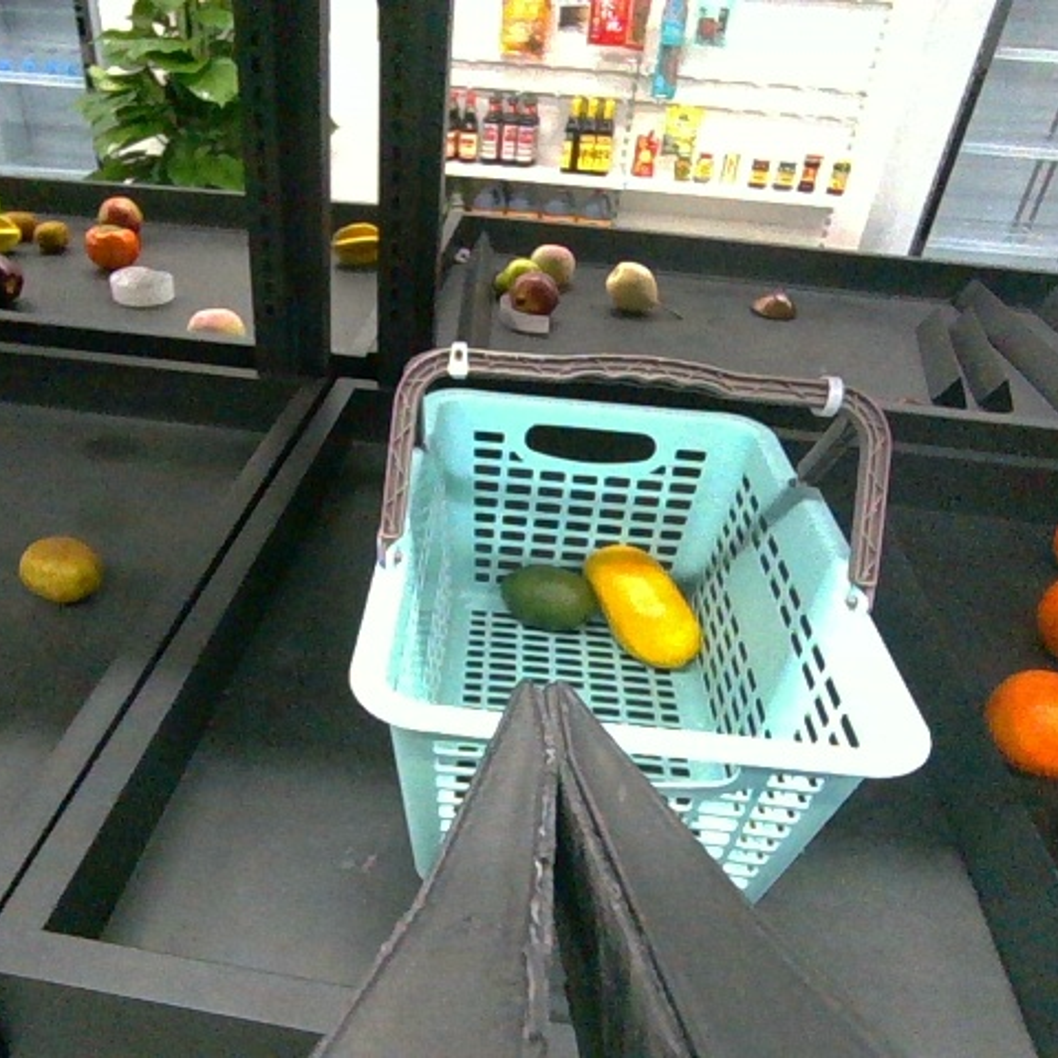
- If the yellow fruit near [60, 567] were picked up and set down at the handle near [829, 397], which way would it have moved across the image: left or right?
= right
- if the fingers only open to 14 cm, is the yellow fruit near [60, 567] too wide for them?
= nope
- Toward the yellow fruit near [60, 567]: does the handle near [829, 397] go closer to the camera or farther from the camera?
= farther
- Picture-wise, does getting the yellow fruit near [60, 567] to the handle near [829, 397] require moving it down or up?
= up
